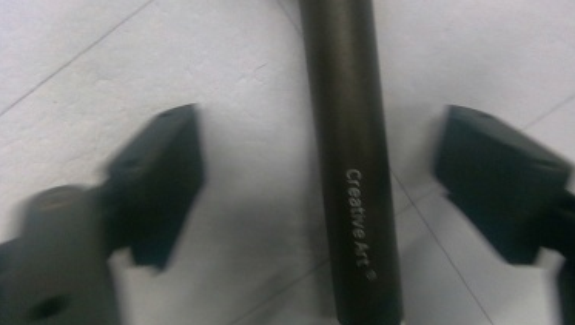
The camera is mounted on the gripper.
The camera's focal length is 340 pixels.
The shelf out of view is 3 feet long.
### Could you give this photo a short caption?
Dark CreativeArt rod between gripper fingers

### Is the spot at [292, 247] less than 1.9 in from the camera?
Nope.

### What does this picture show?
A dark, smooth rod printed with "CreativeArt" lies on a pale surface between two blurry dark gripper fingers.

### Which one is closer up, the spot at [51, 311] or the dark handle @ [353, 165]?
The spot at [51, 311].

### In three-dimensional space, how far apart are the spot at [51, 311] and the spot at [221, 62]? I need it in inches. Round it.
3 in.

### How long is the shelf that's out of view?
3 feet

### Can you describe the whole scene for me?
A dark cylindrical rod with light "CreativeArt" lettering runs from the top of the view to the bottom. Blurry dark gripper fingers sit on either side of it. The surface behind is pale grey-white and crossed by thin dark lines.

